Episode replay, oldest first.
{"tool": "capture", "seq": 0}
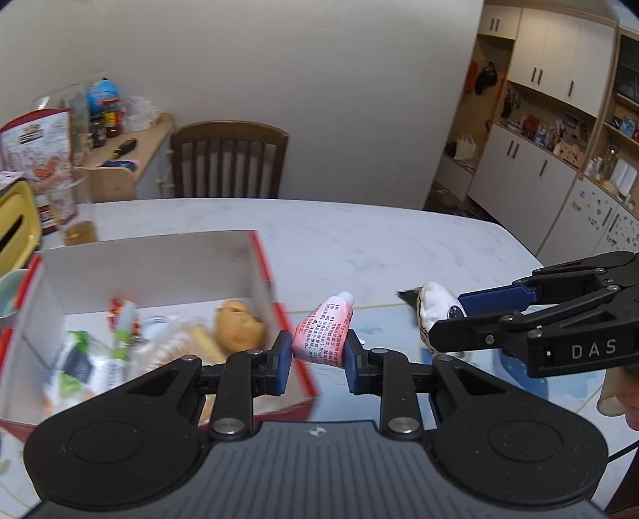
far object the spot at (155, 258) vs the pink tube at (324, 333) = The spot at (155, 258).
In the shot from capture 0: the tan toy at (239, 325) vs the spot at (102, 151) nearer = The tan toy at (239, 325).
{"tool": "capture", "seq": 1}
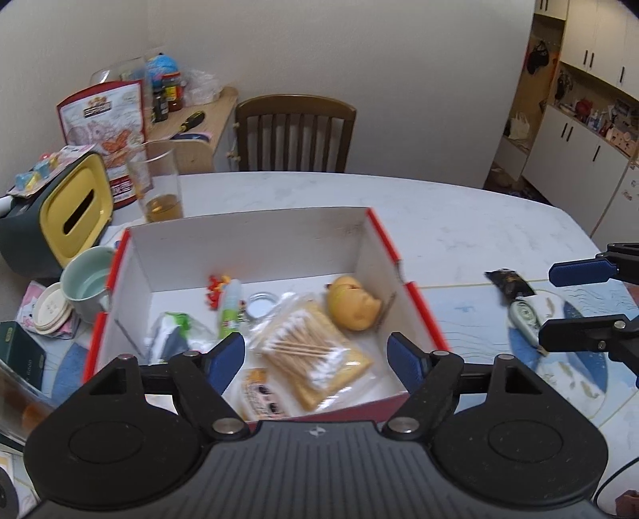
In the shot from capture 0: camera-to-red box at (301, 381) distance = 21.0 cm.
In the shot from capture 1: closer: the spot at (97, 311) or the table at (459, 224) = The spot at (97, 311).
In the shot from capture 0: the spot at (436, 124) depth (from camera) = 127.0 cm.
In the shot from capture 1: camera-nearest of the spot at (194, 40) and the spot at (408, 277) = The spot at (408, 277).
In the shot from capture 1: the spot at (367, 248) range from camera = 34.7 cm.
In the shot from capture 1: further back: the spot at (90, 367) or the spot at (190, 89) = The spot at (190, 89).
